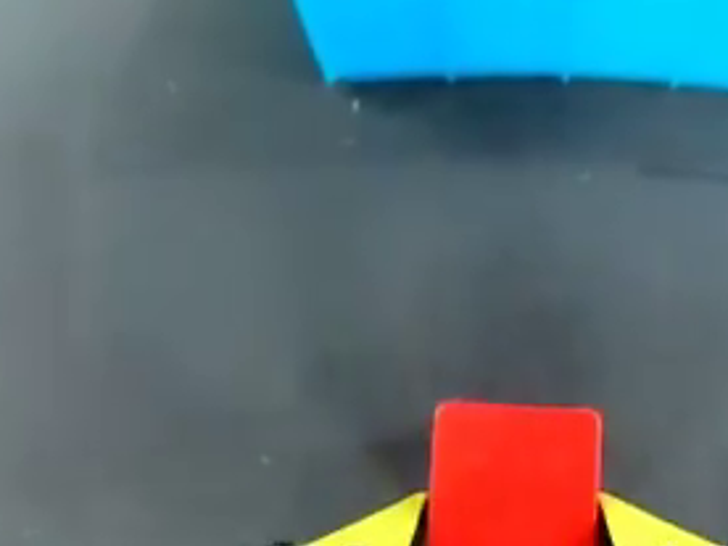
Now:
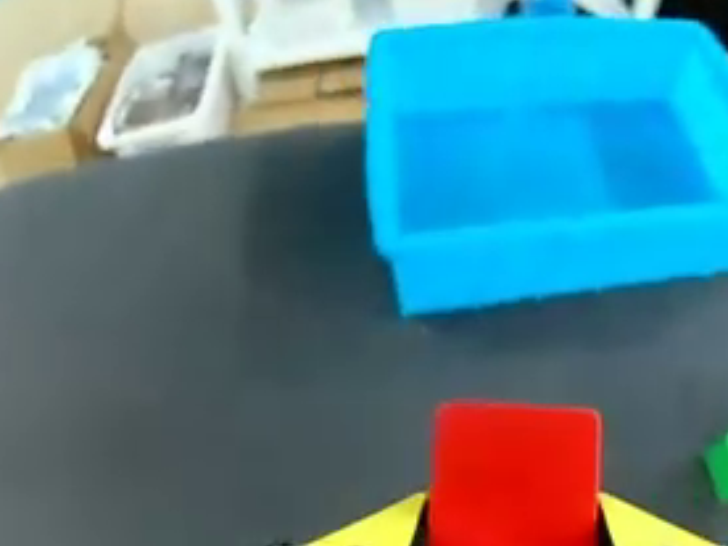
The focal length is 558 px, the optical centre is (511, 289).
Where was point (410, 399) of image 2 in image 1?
[294, 226]
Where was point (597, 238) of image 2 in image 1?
out of view
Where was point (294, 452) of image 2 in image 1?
[107, 296]
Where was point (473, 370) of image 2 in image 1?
[416, 188]
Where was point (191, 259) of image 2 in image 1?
[82, 26]
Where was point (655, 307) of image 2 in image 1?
out of view
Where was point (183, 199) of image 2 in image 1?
out of view
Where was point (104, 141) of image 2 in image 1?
out of view
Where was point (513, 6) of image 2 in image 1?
out of view
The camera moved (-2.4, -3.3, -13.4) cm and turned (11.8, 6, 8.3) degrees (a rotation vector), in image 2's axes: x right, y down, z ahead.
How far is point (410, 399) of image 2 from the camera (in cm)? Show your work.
Match in image 1: (294, 226)
Lens distortion: too large to triangulate
Estimated depth ≈ 27.0 cm
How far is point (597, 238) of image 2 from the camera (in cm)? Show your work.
Match in image 1: out of view, so can't triangulate
Estimated depth ≈ 26.1 cm
